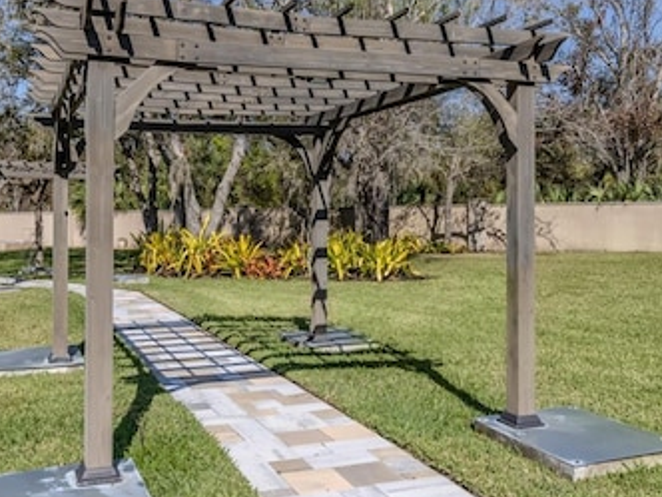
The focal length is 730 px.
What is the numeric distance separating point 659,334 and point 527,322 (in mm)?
4280

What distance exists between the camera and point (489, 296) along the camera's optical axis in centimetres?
1127

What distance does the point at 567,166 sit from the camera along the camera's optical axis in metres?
25.1

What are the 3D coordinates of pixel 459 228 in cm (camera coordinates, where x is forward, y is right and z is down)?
(2143, 360, -62)

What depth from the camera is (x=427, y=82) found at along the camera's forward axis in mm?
4718

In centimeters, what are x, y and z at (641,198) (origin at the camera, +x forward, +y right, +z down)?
(2068, 826, -141)

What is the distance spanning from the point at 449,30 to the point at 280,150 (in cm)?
1422

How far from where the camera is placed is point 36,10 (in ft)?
11.2

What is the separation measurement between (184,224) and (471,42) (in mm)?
12515

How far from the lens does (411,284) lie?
41.8 ft

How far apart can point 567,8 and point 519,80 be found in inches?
863

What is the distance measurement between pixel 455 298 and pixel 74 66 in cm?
768

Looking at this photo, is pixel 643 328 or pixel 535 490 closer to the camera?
pixel 535 490

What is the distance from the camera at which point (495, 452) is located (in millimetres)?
4340

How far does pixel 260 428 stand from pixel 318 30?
8.13 feet

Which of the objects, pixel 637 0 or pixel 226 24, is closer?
pixel 226 24

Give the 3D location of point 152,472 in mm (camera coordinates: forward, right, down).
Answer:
(3926, -948, 1168)

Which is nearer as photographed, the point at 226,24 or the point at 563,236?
the point at 226,24

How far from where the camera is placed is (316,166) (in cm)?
718

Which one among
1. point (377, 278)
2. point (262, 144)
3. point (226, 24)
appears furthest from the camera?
point (262, 144)

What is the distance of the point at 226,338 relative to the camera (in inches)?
304

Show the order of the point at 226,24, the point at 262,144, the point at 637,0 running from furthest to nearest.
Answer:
the point at 637,0 → the point at 262,144 → the point at 226,24

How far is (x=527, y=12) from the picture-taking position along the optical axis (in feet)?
61.4
